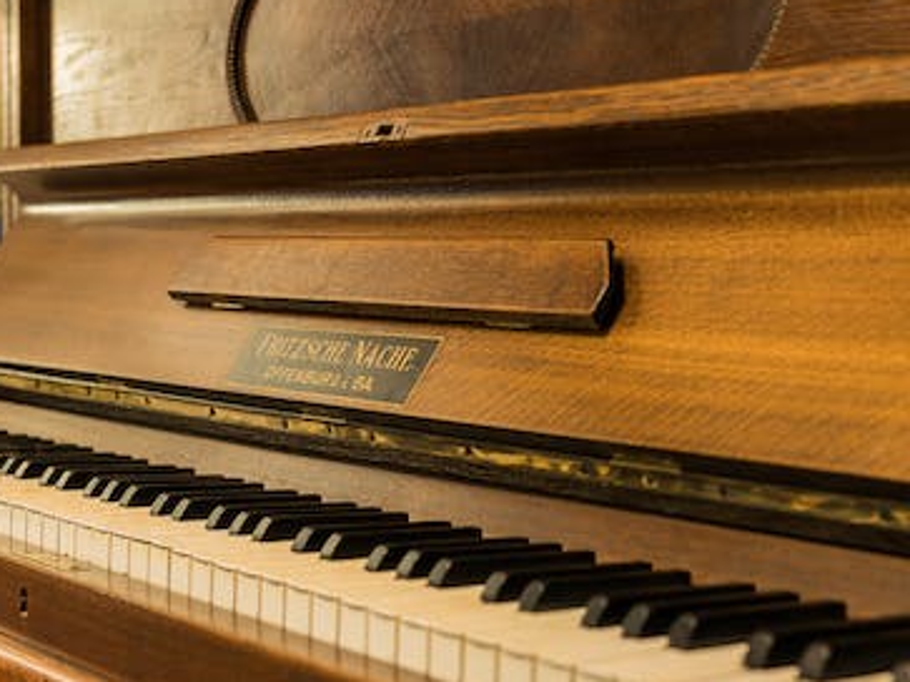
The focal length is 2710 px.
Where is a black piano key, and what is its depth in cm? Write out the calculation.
Position in the image: (745, 620)
Opposite edges: (668, 633), (843, 605)
Size in pixels = sqrt((843 - 668)**2 + (633 - 605)**2) = 177 px
Real size ~ 6.6 cm
Distance = focal length * real size / size in pixels = 2710 * 6.6 / 177 = 101.1 cm
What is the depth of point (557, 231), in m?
1.269
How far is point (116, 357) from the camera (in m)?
1.532
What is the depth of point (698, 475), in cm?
114.4
